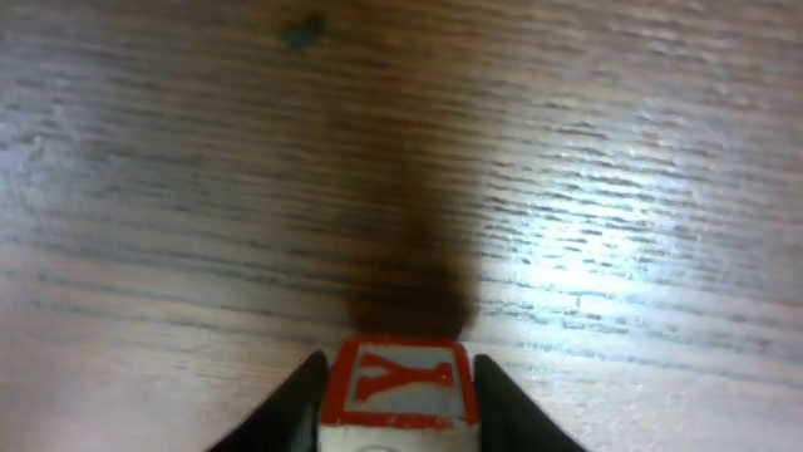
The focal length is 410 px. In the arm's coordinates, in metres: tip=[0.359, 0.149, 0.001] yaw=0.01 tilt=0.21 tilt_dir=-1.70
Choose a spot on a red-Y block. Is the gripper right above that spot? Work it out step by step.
Red-Y block: pixel (399, 382)
Where the gripper would land: (398, 342)
Error right in the image: about 0.001 m
Error up in the image: about 0.017 m (measured in the arm's xy plane; from this camera angle, the point appears below the landing spot)
Image right, in the arm's axes = (cos(yaw), sin(yaw)) = (cos(0.01), sin(0.01)) = (1.000, 0.010)
Image up, in the arm's axes = (-sin(yaw), cos(yaw)) = (-0.010, 1.000)
Move = error right * image right + error up * image up = 0.001 * (1.000, 0.010) + 0.017 * (-0.010, 1.000) = (0.001, 0.017) m
New position = tip + move = (0.359, 0.149) + (0.001, 0.017) = (0.360, 0.166) m
Distance to move = sqrt(0.001^2 + 0.017^2) = 0.017 m
Lined up (within 0.02 m)? 0.017 < 0.02, so yes
